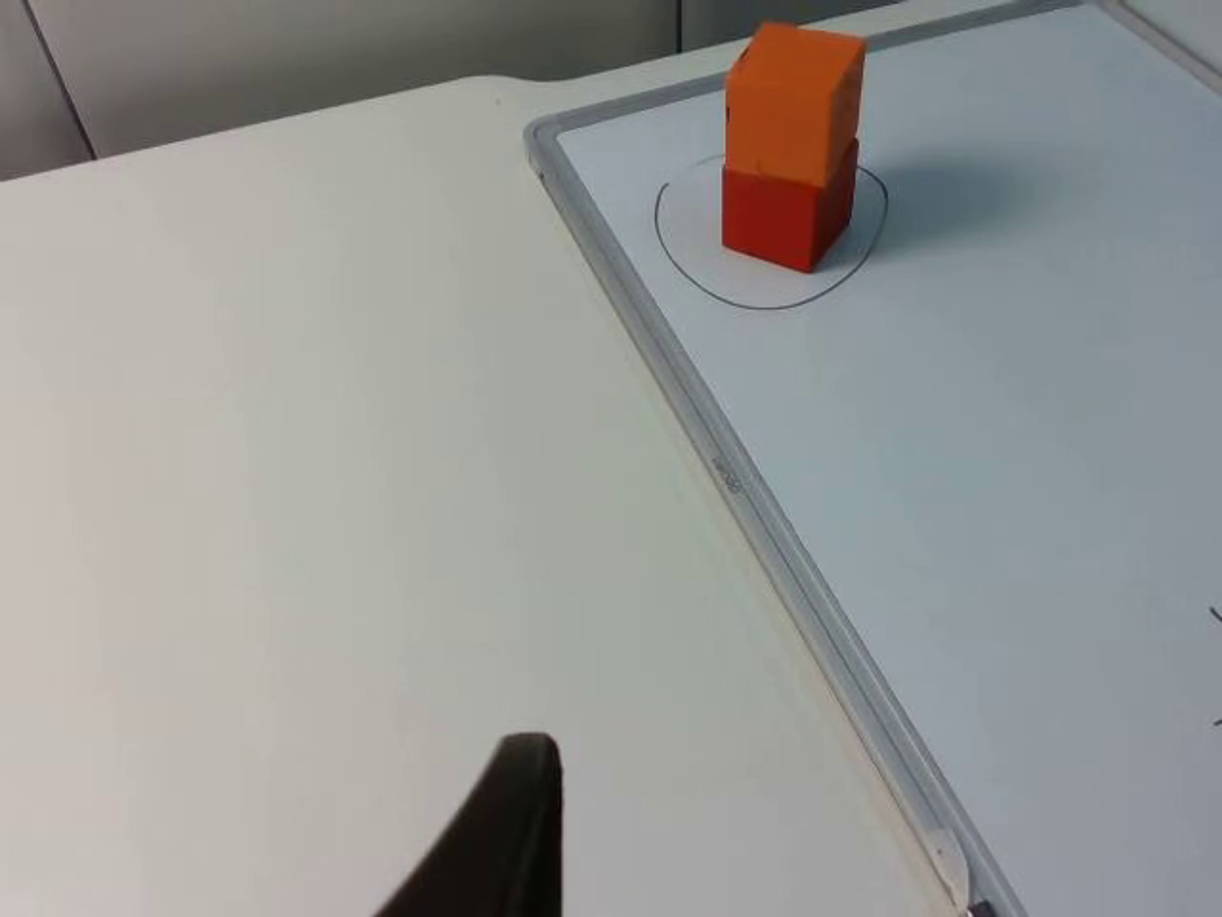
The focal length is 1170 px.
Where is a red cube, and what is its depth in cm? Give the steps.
Position in the image: (785, 213)
Endpoints: (722, 206), (850, 206)
Size in pixels = 850 - 722 = 128 px
Physical size ~ 6.4 cm
Distance from the camera = focal length * physical size / size in pixels = 1170 * 6.4 / 128 = 58.5 cm
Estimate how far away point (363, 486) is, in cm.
51.2
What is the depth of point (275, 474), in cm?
51.9
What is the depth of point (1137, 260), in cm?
57.7
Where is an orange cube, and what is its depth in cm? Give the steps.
Position in the image: (793, 100)
Endpoints: (726, 92), (858, 114)
Size in pixels = sqrt((858 - 726)**2 + (114 - 92)**2) = 134 px
Physical size ~ 6.2 cm
Distance from the camera = focal length * physical size / size in pixels = 1170 * 6.2 / 134 = 54.1 cm
